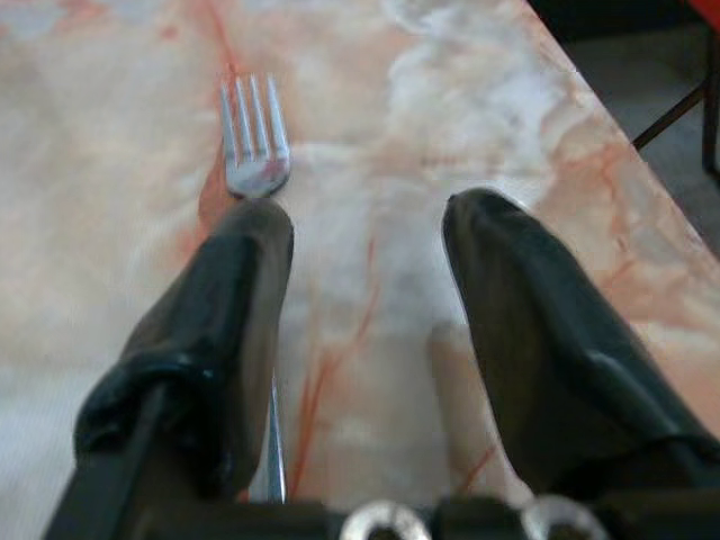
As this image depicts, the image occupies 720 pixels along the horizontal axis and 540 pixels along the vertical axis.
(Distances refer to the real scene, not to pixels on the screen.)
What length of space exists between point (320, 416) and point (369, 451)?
1.5cm

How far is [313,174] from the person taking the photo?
168 mm

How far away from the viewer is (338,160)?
17.2cm

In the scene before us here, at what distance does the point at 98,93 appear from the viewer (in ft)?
0.71

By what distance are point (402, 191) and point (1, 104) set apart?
20.7 centimetres

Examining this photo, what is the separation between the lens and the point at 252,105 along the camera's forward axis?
0.20 meters

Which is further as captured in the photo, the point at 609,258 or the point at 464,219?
the point at 609,258

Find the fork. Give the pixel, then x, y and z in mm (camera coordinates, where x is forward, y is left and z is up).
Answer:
(253,141), at (181, 42, 49)

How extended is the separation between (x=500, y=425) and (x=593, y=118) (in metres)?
0.14

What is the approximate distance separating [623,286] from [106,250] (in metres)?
0.17

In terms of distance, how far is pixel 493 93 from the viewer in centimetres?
19.0

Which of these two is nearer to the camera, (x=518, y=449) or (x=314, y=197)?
(x=518, y=449)

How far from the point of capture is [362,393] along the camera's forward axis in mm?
116

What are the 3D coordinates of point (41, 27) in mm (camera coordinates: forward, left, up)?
(270, 190, 142)

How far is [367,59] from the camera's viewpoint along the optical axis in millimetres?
215

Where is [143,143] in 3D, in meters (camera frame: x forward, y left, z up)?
(0.188, 0.090, 0.051)

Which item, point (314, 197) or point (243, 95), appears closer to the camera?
point (314, 197)

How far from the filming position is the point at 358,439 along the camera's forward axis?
10.9 cm
